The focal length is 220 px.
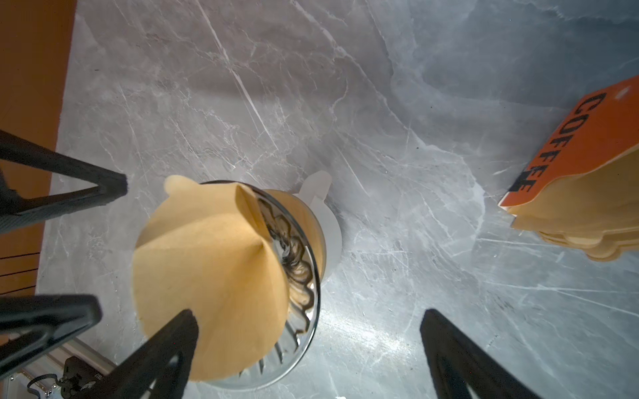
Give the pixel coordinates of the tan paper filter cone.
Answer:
(207, 276)

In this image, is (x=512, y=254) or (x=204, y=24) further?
(x=204, y=24)

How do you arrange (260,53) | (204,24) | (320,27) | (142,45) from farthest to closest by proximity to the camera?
(142,45) > (204,24) > (260,53) > (320,27)

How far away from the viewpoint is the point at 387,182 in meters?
0.251

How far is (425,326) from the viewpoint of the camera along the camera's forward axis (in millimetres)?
94

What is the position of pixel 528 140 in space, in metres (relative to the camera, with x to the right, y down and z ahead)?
(0.206, -0.047, 0.213)

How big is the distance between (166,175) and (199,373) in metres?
0.322

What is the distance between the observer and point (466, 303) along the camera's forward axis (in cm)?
22.5

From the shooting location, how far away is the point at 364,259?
0.257 m

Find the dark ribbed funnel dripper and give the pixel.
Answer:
[300,263]

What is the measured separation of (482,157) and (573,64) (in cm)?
10.4

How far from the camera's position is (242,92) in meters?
0.315

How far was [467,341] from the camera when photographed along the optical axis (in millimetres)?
74

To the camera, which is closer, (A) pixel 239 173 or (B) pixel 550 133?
(B) pixel 550 133

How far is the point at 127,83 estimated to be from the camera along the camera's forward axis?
0.391 metres

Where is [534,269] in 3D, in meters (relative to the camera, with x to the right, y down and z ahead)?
(0.207, 0.067, 0.208)

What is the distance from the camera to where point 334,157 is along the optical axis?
0.890ft

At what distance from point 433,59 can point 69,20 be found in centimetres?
68.3

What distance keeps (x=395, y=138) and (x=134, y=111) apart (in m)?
0.424
